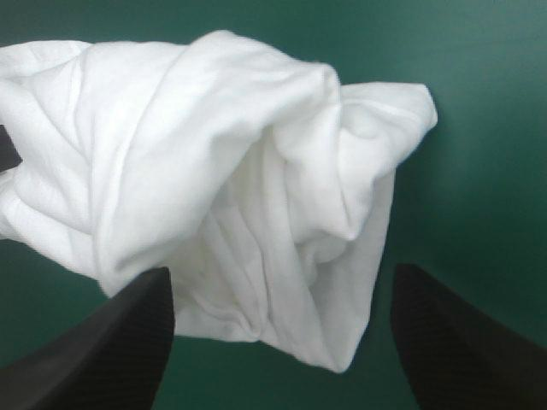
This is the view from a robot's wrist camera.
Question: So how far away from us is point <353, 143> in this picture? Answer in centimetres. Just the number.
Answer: 11.3

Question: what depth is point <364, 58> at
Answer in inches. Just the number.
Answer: 6.0

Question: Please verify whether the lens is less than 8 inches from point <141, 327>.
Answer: Yep

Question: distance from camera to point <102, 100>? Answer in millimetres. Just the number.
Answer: 131

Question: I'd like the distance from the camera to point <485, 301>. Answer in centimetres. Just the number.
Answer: 14.1

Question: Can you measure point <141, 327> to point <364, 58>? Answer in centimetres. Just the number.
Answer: 11.5

